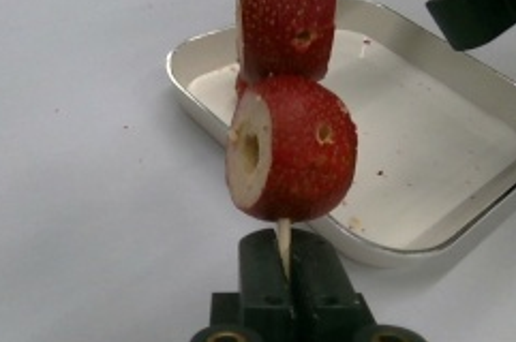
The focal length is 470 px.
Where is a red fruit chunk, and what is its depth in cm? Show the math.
Pixel: (292, 146)
Endpoints: (283, 217), (301, 77)
Span in pixels = √((301 - 283)² + (217 - 77)²) = 141 px
Real span ≈ 2.6 cm
Depth = focal length × real span / span in pixels = 470 × 2.6 / 141 = 8.7 cm
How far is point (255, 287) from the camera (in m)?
0.082
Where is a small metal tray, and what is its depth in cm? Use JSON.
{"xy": [461, 137], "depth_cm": 22.8}
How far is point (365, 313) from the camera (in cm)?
7.8
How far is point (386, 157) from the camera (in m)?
0.211
